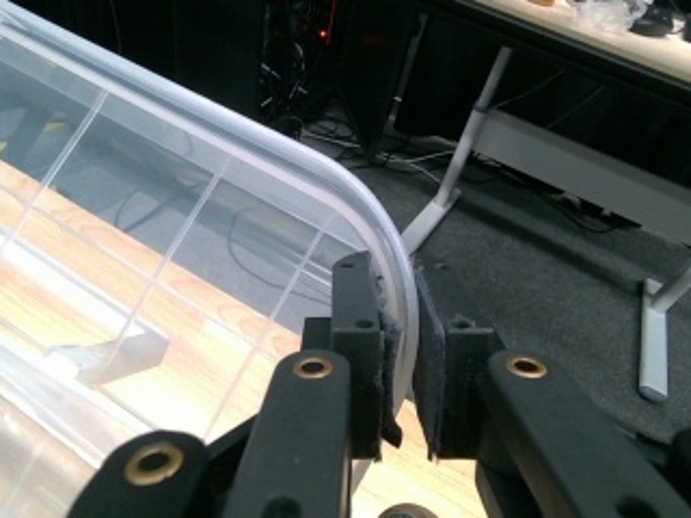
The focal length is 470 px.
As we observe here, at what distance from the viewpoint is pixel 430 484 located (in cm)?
28.3

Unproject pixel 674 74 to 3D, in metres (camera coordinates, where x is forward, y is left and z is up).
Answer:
(0.737, -0.525, 0.294)

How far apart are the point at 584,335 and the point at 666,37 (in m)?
0.786

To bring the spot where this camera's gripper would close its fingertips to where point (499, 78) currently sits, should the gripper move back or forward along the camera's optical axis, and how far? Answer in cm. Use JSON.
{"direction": "forward", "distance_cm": 117.5}

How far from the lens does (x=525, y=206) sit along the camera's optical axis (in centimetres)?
176.0

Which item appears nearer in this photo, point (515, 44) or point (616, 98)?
point (515, 44)

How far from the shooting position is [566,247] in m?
1.626

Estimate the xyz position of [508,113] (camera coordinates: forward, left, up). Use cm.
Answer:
(152.8, -53.4, 47.7)

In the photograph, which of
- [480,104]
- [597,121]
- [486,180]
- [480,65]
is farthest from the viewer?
[486,180]

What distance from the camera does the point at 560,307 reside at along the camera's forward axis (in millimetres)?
1402

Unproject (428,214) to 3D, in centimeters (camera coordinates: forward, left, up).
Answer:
(154.8, -27.5, 14.5)

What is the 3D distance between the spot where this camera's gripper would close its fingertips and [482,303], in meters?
1.308

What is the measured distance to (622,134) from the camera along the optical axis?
149.8 cm

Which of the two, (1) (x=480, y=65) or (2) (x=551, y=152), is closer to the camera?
(2) (x=551, y=152)

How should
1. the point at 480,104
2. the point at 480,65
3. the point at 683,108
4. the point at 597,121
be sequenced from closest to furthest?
the point at 683,108 → the point at 480,104 → the point at 597,121 → the point at 480,65

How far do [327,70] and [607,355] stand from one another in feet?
4.549

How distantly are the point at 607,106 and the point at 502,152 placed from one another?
377 mm

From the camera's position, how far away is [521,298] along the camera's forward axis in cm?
139.5

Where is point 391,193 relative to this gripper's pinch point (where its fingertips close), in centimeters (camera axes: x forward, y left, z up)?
(154.7, -15.4, 23.8)

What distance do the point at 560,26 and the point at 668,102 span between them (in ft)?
0.715

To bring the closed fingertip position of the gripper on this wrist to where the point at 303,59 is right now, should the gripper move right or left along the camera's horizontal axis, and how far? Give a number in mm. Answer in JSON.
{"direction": "left", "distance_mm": 162}

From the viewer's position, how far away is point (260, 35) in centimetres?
131.6

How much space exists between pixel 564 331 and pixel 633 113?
28.70 inches

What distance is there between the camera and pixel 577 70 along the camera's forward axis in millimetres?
763

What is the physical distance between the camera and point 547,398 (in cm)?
6.4

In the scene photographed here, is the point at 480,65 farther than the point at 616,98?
Yes

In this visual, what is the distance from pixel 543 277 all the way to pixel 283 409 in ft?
5.114
